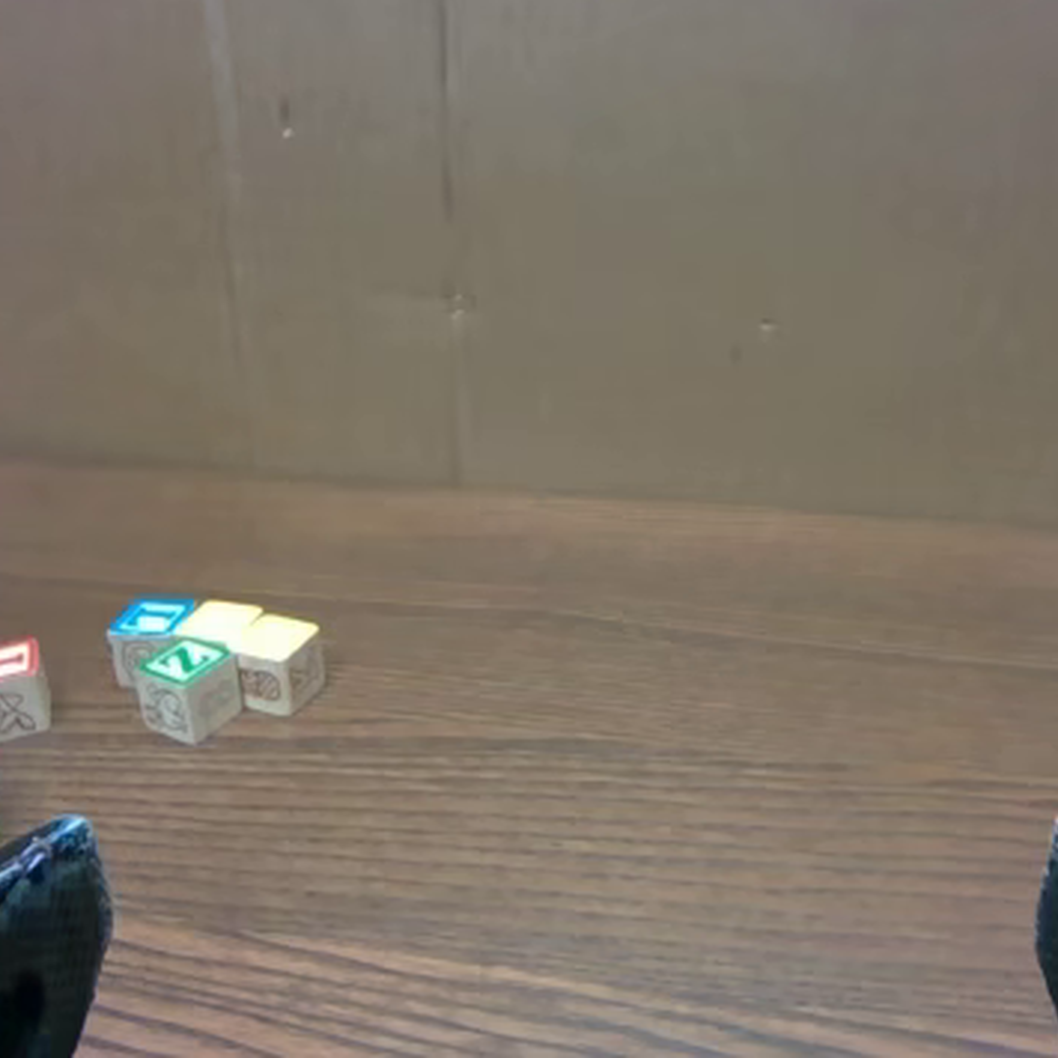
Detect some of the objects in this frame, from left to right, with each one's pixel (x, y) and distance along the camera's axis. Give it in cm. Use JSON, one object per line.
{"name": "wooden alphabet block", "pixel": [150, 624], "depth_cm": 43.2}
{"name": "wooden alphabet block", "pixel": [189, 689], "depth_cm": 39.6}
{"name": "wooden alphabet block", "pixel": [216, 621], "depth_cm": 43.4}
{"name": "wooden alphabet block", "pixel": [281, 660], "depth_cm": 41.0}

